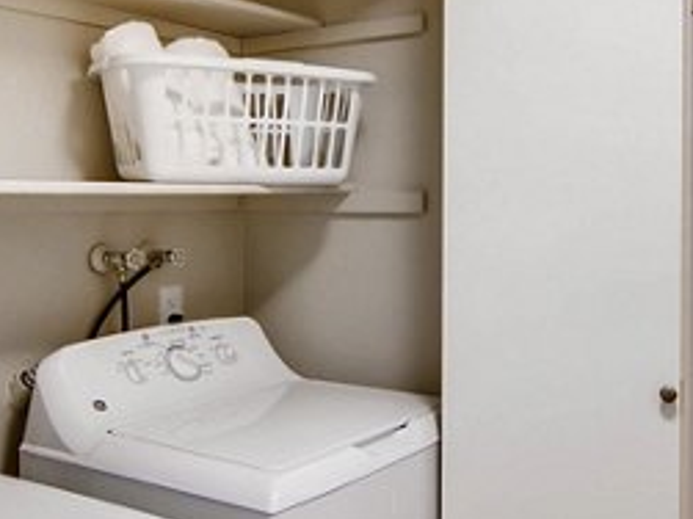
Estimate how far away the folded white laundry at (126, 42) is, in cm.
173.8
